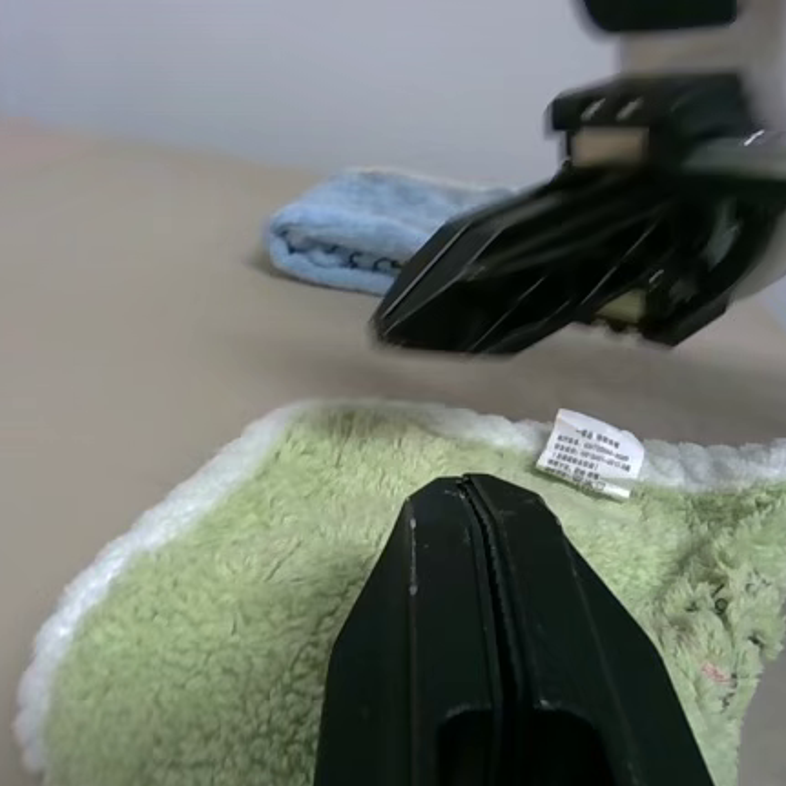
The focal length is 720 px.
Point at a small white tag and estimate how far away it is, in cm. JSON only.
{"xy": [591, 455], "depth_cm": 18.0}
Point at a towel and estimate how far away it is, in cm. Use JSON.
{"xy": [170, 697], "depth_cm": 11.1}
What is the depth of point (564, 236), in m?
0.161
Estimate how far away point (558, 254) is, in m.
0.159
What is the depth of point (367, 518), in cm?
15.1
